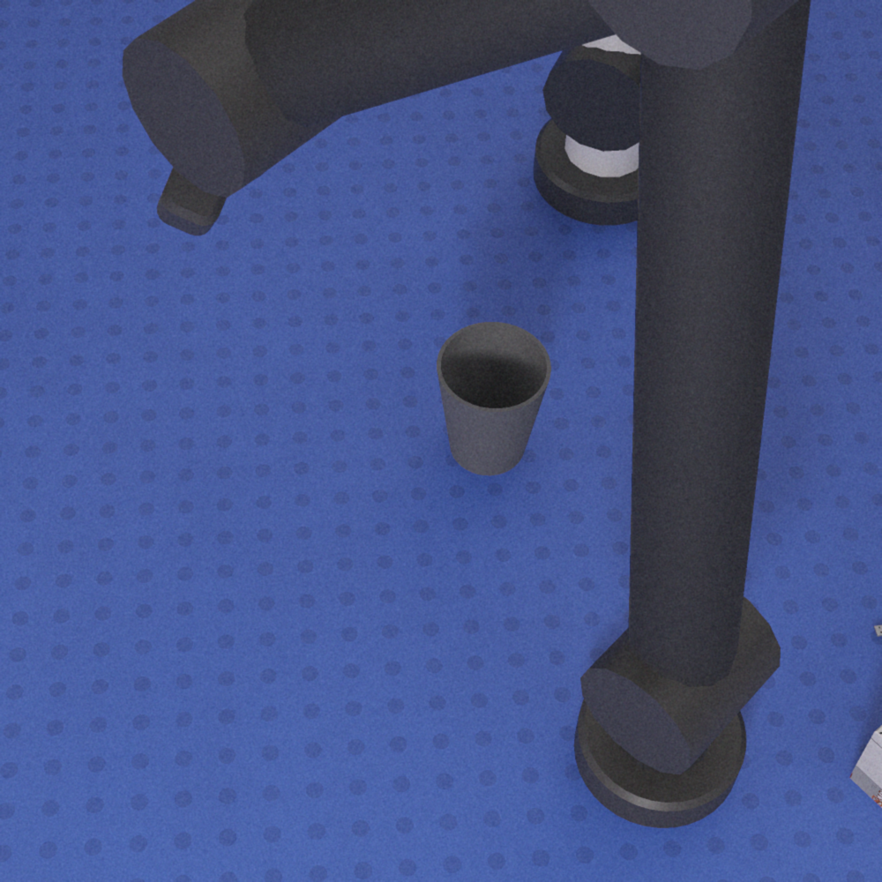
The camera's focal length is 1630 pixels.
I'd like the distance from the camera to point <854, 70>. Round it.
I'd estimate 5 feet.
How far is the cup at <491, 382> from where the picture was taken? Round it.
Estimated at 4 feet.
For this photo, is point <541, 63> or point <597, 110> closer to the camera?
Looks like point <597, 110>.
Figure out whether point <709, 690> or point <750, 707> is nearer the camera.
Point <709, 690>, it seems.
